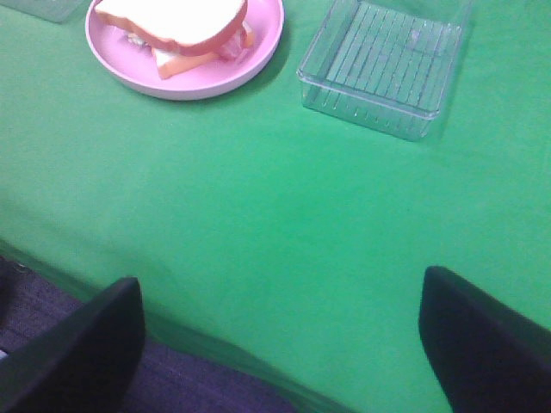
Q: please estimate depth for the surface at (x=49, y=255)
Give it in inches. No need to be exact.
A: Maybe 14 inches.
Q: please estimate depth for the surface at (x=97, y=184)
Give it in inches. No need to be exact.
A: Maybe 16 inches.
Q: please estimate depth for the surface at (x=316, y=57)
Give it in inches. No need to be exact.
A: Maybe 18 inches.
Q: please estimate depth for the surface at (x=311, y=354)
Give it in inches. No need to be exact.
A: Maybe 13 inches.
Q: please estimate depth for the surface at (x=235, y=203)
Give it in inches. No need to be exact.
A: Maybe 15 inches.
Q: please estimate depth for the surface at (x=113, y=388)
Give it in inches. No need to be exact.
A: Maybe 4 inches.
